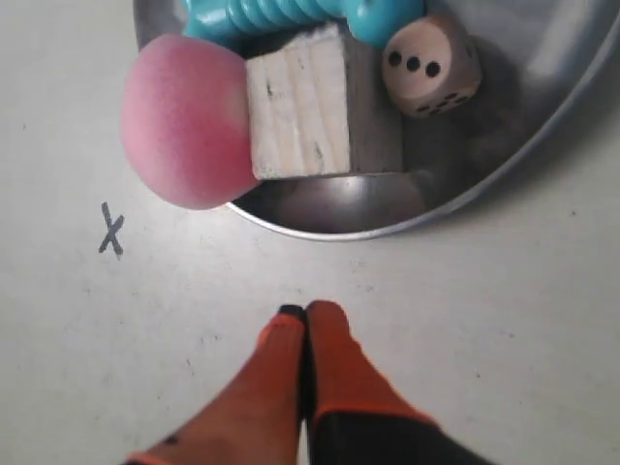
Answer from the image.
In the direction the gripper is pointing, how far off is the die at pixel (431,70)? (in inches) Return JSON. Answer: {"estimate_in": 3.2}
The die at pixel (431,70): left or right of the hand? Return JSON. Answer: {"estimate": "right"}
